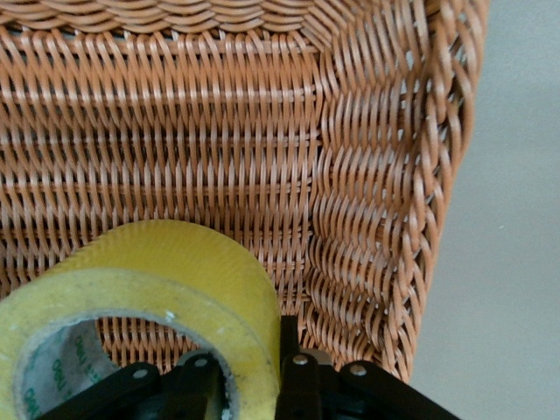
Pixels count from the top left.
The point at column 254, row 267 is further than the tape seen at column 157, row 267 by how much in inches? Around 1.5 in.
The point at column 297, row 48 is how far from the camera in inches? Around 6.0 in.
What's the 3D distance the tape seen at column 157, row 267 to the point at column 297, row 48 in inches? Around 4.4 in.
For this image, determine the depth of the point at column 348, row 31. Give it in inches. Around 5.4 in.
I want to know how far the point at column 234, row 205 is from the camera. Give it in inches. Around 6.9 in.
Which is farther out, the point at column 261, row 367 or the point at column 339, row 232? The point at column 339, row 232.
How far away does the point at column 26, row 352 sit from the point where this was shot in inches? Around 4.3 in.
